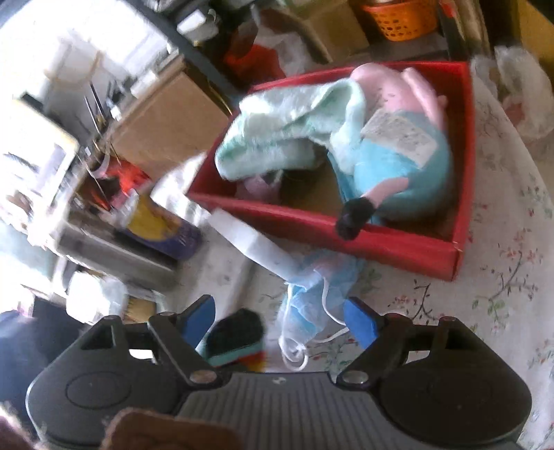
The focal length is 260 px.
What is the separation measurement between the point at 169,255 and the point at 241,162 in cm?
17.2

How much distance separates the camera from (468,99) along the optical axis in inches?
5.29

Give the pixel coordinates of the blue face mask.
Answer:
[312, 298]

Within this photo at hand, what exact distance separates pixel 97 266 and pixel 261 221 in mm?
214

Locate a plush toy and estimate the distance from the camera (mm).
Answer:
(409, 173), 131 mm

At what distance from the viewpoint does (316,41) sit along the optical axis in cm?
48.9

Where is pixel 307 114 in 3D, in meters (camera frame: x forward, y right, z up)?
(0.217, 0.027, 0.117)

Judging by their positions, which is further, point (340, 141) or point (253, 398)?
point (340, 141)

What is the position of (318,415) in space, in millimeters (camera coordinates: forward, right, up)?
(44, 8, -36)

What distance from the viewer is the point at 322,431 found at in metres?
0.040

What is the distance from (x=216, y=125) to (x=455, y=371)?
71.6 centimetres

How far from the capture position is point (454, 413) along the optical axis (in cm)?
3.7

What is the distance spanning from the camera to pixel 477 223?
6.48 inches

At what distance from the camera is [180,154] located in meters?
0.739

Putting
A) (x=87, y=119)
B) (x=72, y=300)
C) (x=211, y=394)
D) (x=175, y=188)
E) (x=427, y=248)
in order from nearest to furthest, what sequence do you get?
(x=211, y=394), (x=427, y=248), (x=72, y=300), (x=175, y=188), (x=87, y=119)

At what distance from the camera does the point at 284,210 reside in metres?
0.185

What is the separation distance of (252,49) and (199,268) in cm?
49.3

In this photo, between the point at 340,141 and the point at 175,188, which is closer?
the point at 340,141

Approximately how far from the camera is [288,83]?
27.9 cm
